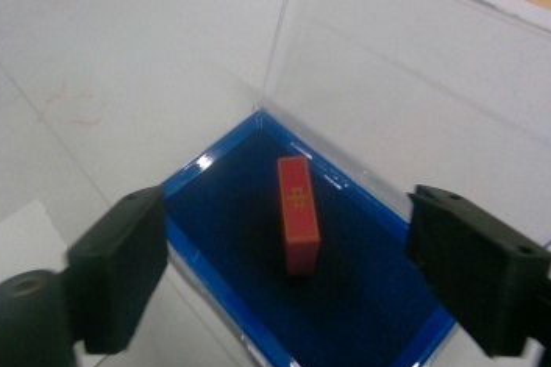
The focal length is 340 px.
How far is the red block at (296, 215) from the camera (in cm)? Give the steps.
Real span ≈ 1.1 cm
Edges: (281, 217), (315, 214)
Span in pixels = √((315 − 281)² + (217 − 214)²) = 34 px
Distance from the camera = focal length × real span ÷ span in pixels = 340 × 1.1 ÷ 34 = 11.0 cm
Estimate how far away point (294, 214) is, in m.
0.112
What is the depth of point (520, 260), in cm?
6.3
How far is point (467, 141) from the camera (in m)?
0.186
